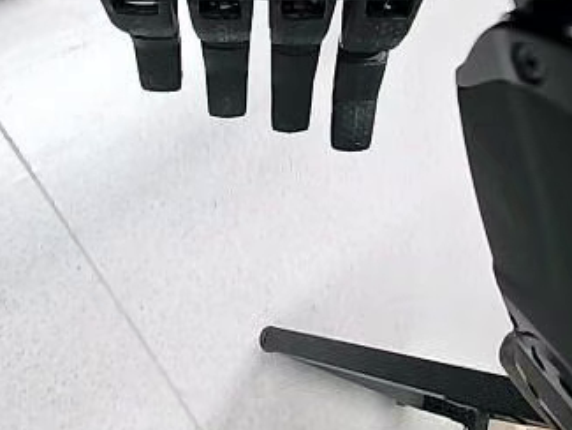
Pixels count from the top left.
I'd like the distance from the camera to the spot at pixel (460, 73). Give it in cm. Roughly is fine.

around 8cm

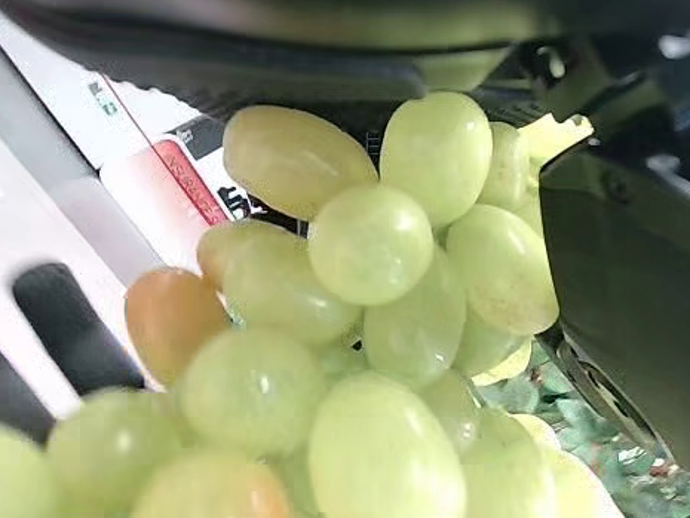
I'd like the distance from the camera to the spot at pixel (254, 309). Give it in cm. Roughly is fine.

around 8cm

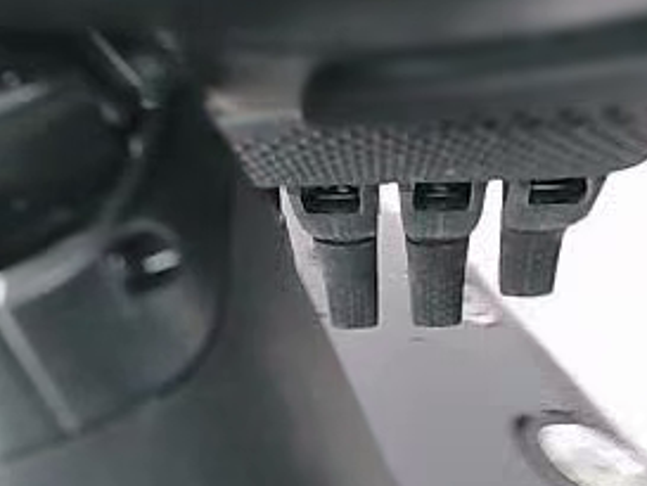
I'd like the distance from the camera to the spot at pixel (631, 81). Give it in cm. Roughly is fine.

around 7cm

